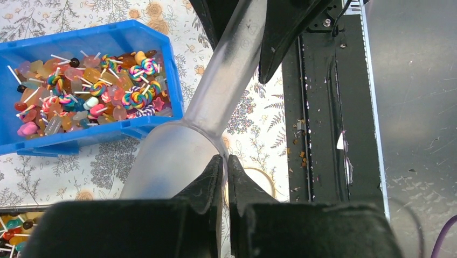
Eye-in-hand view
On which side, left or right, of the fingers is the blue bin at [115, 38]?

It's left for the blue bin.

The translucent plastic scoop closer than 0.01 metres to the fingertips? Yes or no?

no

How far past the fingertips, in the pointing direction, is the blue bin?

Approximately 0.239 metres.

